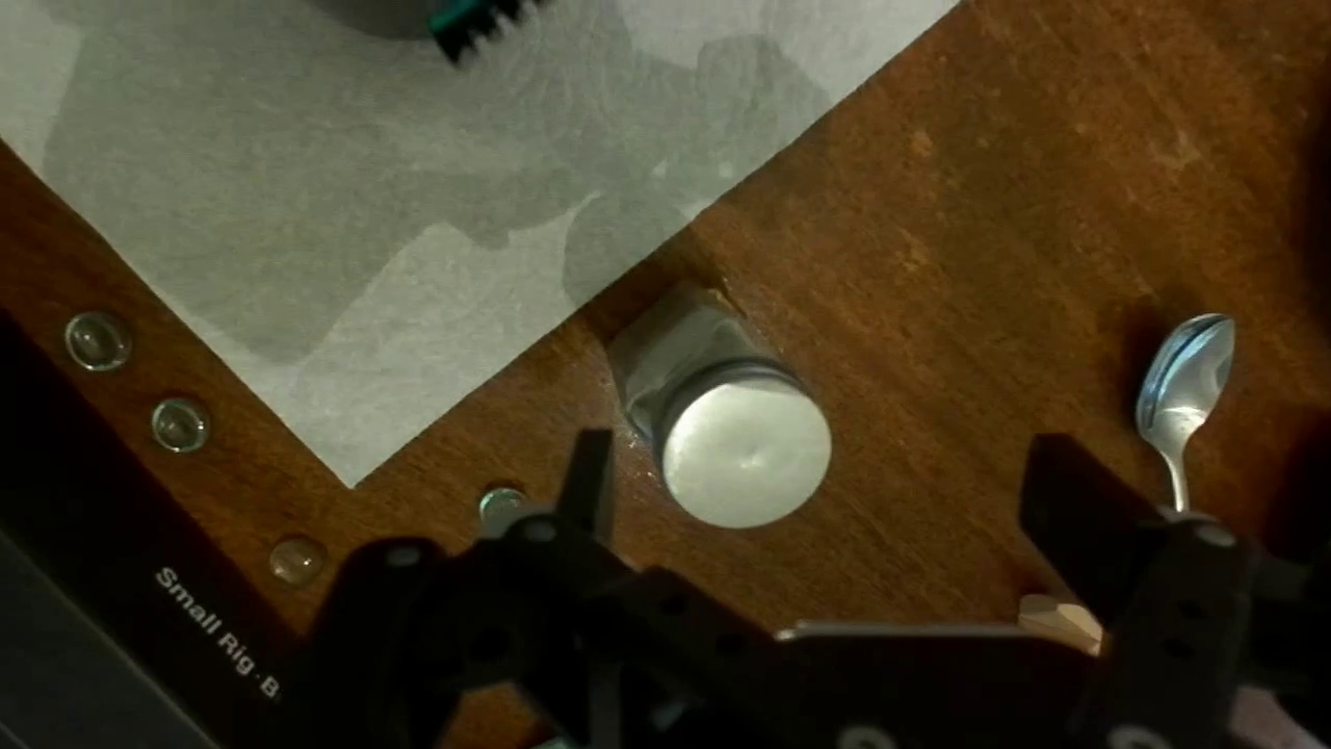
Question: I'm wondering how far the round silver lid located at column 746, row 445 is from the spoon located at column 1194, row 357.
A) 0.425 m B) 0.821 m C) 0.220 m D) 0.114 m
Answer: C)

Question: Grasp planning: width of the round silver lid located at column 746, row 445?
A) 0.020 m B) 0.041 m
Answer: B)

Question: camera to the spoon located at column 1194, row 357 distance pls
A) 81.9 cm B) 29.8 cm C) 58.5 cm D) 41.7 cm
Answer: B)

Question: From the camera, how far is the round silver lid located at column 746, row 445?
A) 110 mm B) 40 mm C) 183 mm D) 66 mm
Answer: C)

